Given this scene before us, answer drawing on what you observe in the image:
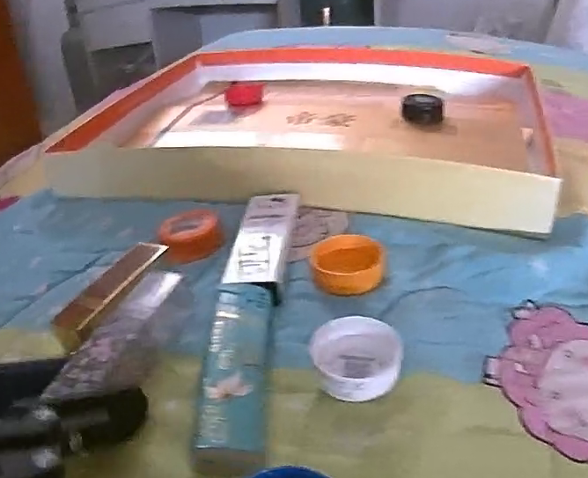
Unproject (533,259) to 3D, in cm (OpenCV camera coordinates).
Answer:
(10.6, 0.5, 22.6)

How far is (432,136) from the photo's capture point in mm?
345

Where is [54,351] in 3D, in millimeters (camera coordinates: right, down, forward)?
(-102, 44, 212)

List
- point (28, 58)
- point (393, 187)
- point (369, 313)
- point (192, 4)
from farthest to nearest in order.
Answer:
1. point (28, 58)
2. point (192, 4)
3. point (393, 187)
4. point (369, 313)

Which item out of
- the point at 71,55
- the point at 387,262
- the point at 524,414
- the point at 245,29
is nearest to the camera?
the point at 524,414

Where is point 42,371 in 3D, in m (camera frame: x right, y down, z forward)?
(-0.088, 0.042, 0.172)

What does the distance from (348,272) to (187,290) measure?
6.6 centimetres

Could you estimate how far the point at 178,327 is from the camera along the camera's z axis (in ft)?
0.694

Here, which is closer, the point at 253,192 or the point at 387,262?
the point at 387,262

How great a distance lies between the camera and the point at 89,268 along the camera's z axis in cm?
26.1

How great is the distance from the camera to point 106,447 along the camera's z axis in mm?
165

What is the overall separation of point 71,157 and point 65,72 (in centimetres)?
271.2

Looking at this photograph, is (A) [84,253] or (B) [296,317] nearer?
(B) [296,317]

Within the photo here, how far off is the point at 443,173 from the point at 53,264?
0.200 m

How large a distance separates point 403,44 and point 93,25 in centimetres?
175.5

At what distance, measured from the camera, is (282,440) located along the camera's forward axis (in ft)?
0.530

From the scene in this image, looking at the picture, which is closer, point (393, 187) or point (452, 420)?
point (452, 420)

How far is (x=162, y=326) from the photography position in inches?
7.97

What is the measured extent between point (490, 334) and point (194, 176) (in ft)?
0.585

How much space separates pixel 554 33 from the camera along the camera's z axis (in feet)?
4.728

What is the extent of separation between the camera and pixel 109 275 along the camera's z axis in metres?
0.225

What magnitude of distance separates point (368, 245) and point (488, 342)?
67 millimetres

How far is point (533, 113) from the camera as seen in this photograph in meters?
0.355
